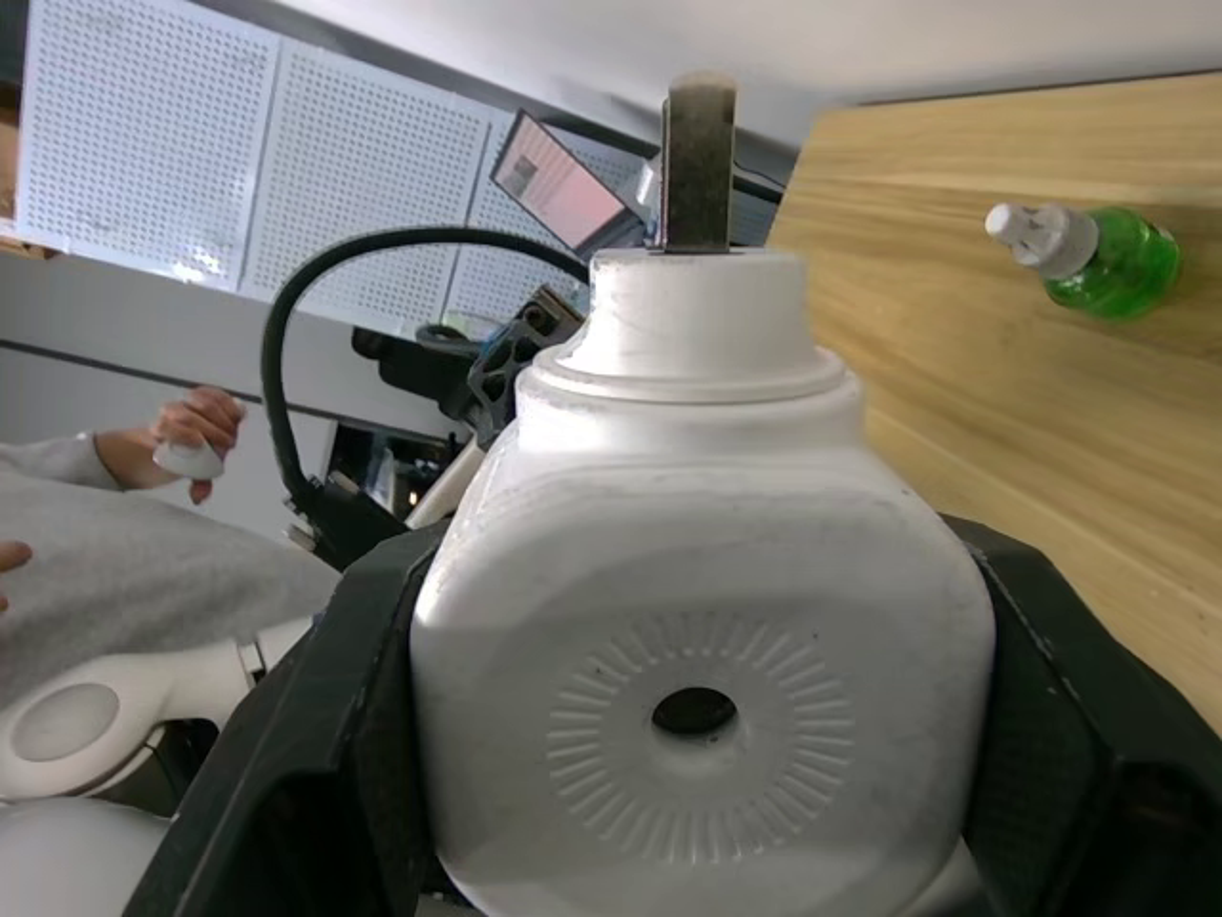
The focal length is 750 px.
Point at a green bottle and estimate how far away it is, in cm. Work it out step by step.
Position in the image: (1104, 262)
Opposite edges: (1016, 258), (1178, 267)
Span in the image = √((1178 − 1016)² + (267 − 258)²) = 162 px
Actual span ≈ 6.5 cm
Distance = focal length × actual span ÷ span in the image = 750 × 6.5 ÷ 162 = 30.1 cm
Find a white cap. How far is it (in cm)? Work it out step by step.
Position in the image: (1054, 239)
Opposite edges: (996, 239), (1096, 243)
Span in the image = √((1096 − 996)² + (243 − 239)²) = 100 px
Actual span ≈ 4.0 cm
Distance = focal length × actual span ÷ span in the image = 750 × 4.0 ÷ 100 = 30.0 cm
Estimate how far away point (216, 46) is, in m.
1.139
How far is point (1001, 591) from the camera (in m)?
0.073
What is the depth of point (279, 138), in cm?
121.7
